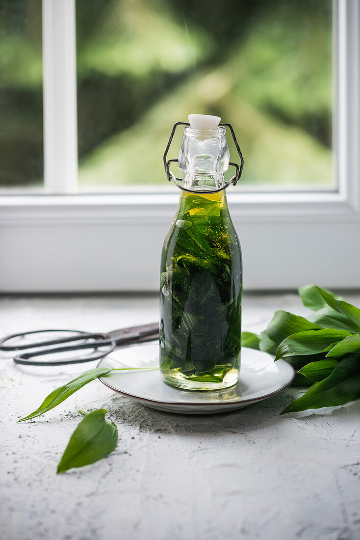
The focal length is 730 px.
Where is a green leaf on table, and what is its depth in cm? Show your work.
Pixel: (66, 391)
Endpoints: (17, 420), (108, 367)
Size in pixels = √((108 − 17)² + (420 − 367)²) = 105 px
Actual size ≈ 7.4 cm
Distance from the camera = focal length × actual size / size in pixels = 730 × 7.4 / 105 = 51.4 cm
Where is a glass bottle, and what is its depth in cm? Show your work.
Pixel: (200, 268)
Endpoints: (198, 389), (203, 117)
Size in pixels = √((203 − 198)² + (389 − 117)²) = 272 px
Actual size ≈ 19.7 cm
Distance from the camera = focal length × actual size / size in pixels = 730 × 19.7 / 272 = 52.9 cm
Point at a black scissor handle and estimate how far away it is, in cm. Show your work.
Pixel: (66, 349)
Endpoints: (14, 362), (116, 345)
Size in pixels = √((116 − 14)² + (362 − 345)²) = 103 px
Actual size ≈ 9.1 cm
Distance from the camera = focal length × actual size / size in pixels = 730 × 9.1 / 103 = 64.5 cm
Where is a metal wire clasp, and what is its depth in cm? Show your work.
Pixel: (230, 163)
Endpoints: (163, 159), (243, 165)
Size in pixels = √((243 − 163)² + (165 − 159)²) = 80 px
Actual size ≈ 6.0 cm
Distance from the camera = focal length × actual size / size in pixels = 730 × 6.0 / 80 = 54.8 cm
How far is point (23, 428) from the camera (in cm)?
51.3
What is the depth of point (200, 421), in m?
0.514
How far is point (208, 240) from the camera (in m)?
0.529
